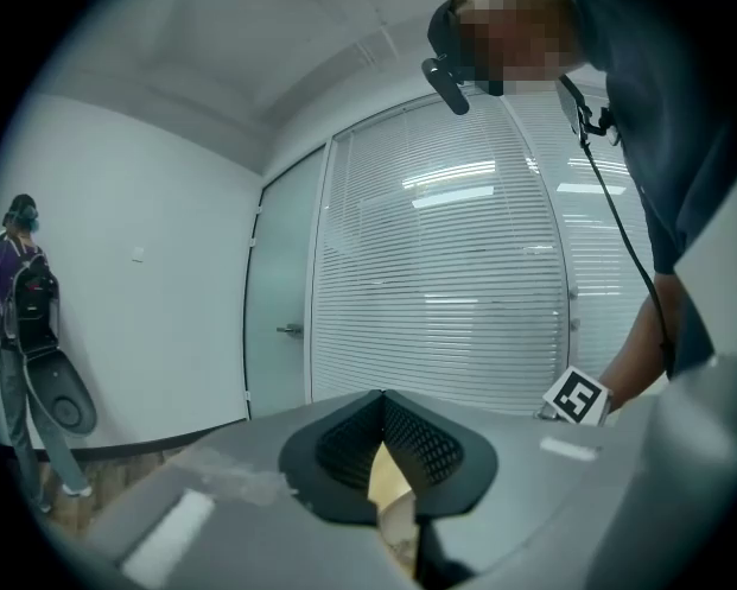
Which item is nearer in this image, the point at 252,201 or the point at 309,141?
the point at 309,141

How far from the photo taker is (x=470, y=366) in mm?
519

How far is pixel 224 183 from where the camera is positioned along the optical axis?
1183 millimetres

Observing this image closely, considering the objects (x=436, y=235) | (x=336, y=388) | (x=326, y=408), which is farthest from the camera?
(x=336, y=388)

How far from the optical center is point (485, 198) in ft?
1.763

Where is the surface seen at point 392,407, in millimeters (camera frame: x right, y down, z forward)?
(13, 62, 88)

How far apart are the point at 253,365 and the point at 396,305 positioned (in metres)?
1.283

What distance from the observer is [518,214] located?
47.8cm

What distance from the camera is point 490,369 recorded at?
0.483 m

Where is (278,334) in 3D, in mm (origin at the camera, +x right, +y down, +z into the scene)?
(-577, 250, 1067)

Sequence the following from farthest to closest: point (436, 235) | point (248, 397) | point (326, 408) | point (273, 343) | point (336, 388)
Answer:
point (248, 397) > point (273, 343) > point (336, 388) > point (436, 235) > point (326, 408)

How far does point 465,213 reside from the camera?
57.4 cm

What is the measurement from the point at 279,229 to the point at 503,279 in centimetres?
134.2

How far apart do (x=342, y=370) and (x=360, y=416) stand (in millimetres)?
763

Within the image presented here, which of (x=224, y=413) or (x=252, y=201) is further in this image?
(x=252, y=201)

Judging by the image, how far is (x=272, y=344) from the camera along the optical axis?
1100 millimetres

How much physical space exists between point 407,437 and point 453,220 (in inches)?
27.25

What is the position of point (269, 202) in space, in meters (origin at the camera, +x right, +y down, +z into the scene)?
(-0.840, -0.787, 1.324)

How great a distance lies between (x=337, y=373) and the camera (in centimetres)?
78.9

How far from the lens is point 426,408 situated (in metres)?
0.075

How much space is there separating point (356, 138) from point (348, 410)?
52.07 inches

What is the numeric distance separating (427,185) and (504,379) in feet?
2.553

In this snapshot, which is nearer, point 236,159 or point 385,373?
point 385,373
